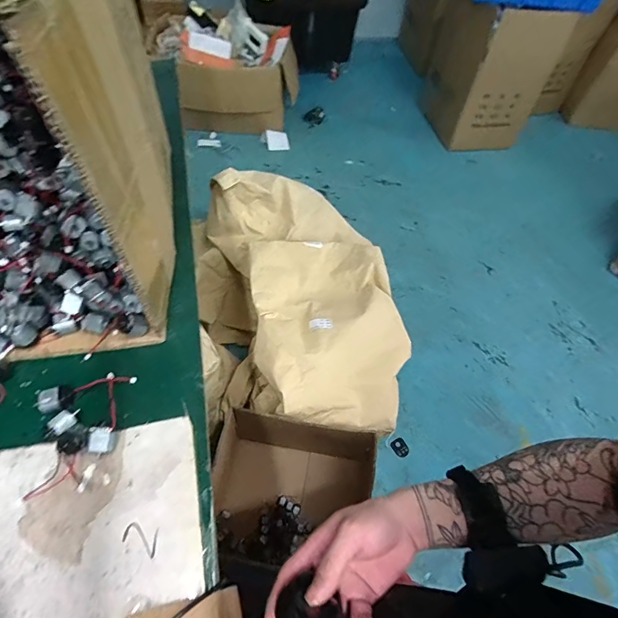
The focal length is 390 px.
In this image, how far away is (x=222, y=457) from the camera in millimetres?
977

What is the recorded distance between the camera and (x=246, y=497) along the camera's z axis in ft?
3.157

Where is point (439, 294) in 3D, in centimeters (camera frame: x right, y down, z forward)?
(47.7, -5.3, 142.1)

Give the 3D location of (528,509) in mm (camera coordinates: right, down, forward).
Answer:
(201, 184, 349)

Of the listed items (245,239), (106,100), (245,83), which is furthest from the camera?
(245,83)

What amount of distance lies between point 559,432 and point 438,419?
35.5 cm

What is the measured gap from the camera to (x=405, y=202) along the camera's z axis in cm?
168.0

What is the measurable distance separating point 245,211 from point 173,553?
1.091 m

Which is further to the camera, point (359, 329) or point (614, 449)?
point (359, 329)

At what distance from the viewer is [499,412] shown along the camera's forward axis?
1.148 metres

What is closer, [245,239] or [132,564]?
[132,564]

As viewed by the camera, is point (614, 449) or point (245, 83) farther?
point (245, 83)

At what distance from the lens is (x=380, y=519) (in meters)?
0.352

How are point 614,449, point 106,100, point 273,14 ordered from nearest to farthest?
point 106,100
point 614,449
point 273,14

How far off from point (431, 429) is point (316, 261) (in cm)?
59.4

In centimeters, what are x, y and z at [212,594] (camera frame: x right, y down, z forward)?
(-6.9, 20.7, 28.0)

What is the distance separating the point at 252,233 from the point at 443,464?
35.50 inches

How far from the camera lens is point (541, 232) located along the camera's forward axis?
5.240ft

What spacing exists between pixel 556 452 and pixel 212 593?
32.2 centimetres

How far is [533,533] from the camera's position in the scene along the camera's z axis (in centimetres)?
35.4

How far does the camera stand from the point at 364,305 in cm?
109.7

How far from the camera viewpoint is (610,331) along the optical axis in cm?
133.0

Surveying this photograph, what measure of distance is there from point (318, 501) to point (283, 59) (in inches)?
67.77
